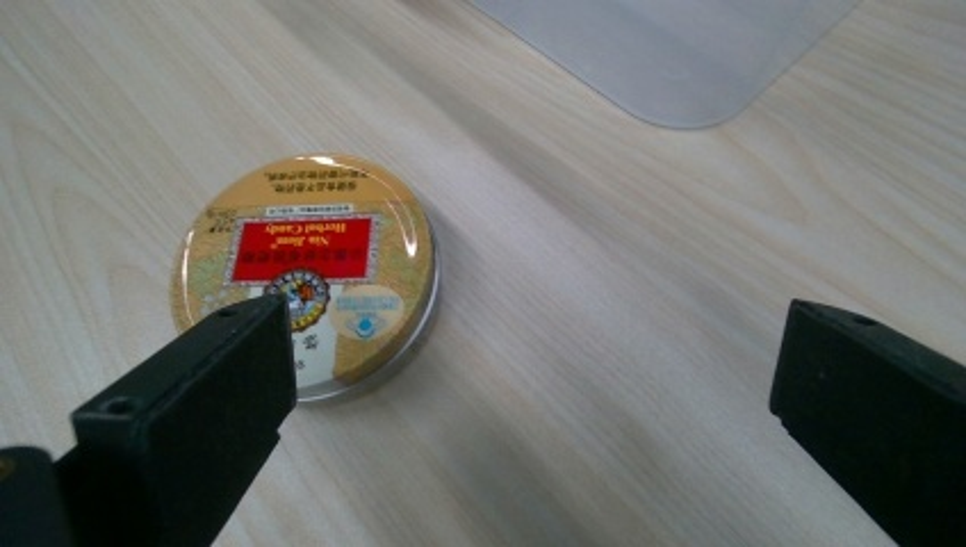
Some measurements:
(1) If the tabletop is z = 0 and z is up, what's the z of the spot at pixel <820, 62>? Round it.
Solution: about 0 in
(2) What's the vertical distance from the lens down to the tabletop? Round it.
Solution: about 5 in
